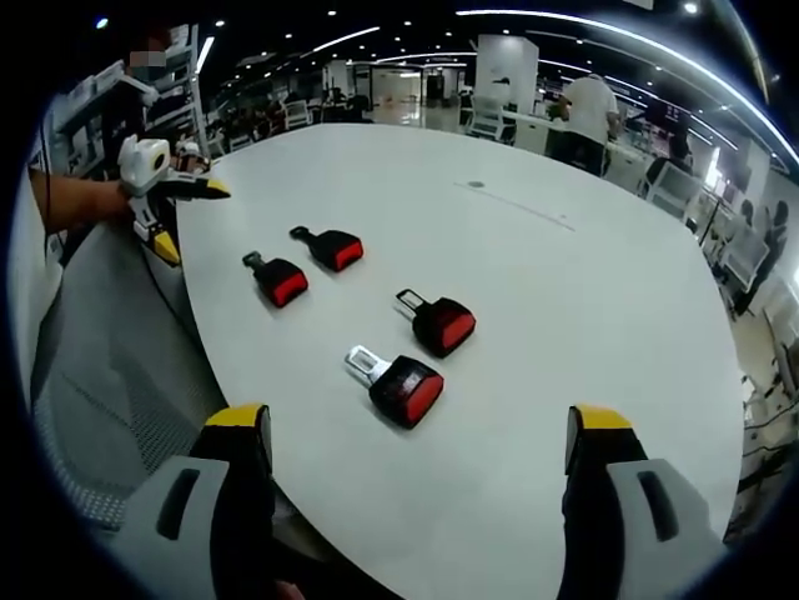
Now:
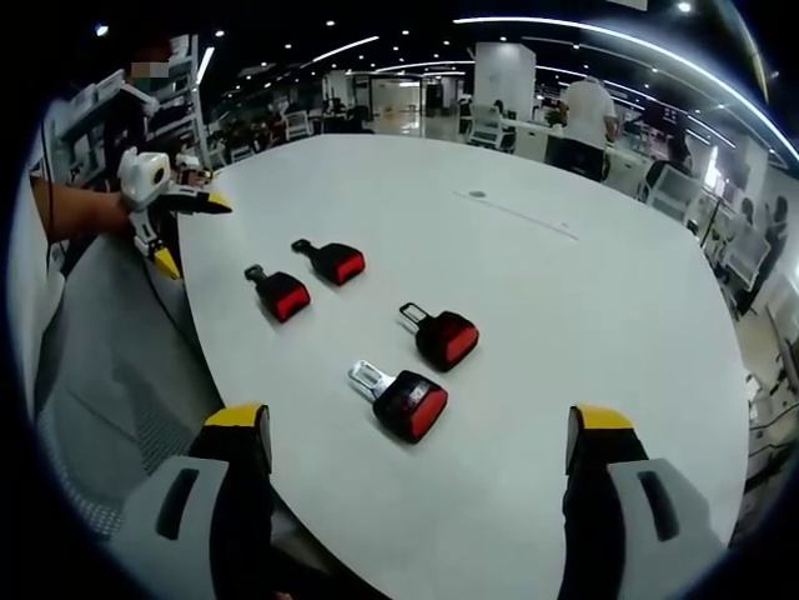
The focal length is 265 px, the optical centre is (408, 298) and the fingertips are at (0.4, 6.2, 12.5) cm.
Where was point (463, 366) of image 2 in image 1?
[460, 353]
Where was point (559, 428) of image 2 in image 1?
[558, 426]
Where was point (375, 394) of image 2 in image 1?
[371, 379]
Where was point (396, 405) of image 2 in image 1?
[392, 390]
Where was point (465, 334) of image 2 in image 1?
[461, 320]
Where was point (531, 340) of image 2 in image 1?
[528, 329]
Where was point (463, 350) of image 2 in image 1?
[460, 337]
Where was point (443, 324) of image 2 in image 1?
[440, 310]
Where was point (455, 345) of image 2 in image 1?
[451, 331]
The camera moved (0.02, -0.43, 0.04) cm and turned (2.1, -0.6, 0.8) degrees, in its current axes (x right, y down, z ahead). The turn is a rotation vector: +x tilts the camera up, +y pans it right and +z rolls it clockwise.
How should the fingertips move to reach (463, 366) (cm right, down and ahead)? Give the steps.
Match in image 1: (460, 353)
Lens distortion: small
With the camera's turn undone = (460, 353) rotated by (-2.1, 0.6, -0.8) degrees = (464, 363)
Disparity in y = 363 − 366 = -3 px, too small to triangulate
Depth by eye ≈ 26.0 cm
Right of the camera ≈ 5.7 cm
Down from the camera ≈ 7.0 cm
From the fingertips = (right, down, depth) − fingertips = (5.7, 7.0, 26.0) − (0.4, 6.2, 12.5) = (5.3, 0.8, 13.5) cm
Would closing now pinch that exact spot? no
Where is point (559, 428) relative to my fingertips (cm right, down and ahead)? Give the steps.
Match in image 1: (558, 426)
Lens distortion: too large to triangulate
Depth by eye ≈ 20.0 cm
Right of the camera ≈ 14.5 cm
Down from the camera ≈ 12.4 cm
From the fingertips = (right, down, depth) − fingertips = (14.5, 12.4, 20.0) − (0.4, 6.2, 12.5) = (14.1, 6.2, 7.5) cm
Would closing now pinch that exact spot? no
